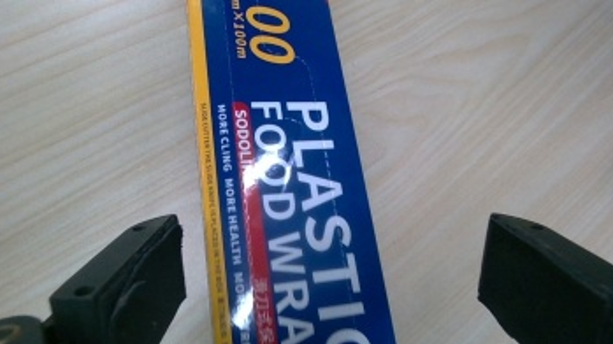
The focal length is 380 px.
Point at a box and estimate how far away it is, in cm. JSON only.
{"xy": [301, 218], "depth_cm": 10.9}
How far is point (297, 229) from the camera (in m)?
0.11
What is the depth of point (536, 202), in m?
0.19
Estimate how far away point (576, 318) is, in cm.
6.9
